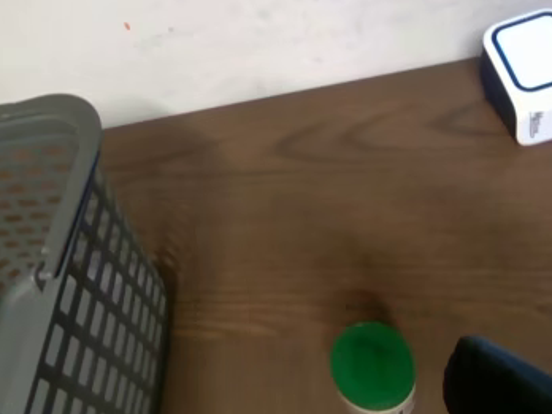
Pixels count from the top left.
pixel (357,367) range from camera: 43.5 cm
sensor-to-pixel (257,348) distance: 54.5 cm
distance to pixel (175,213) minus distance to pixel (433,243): 9.4 cm
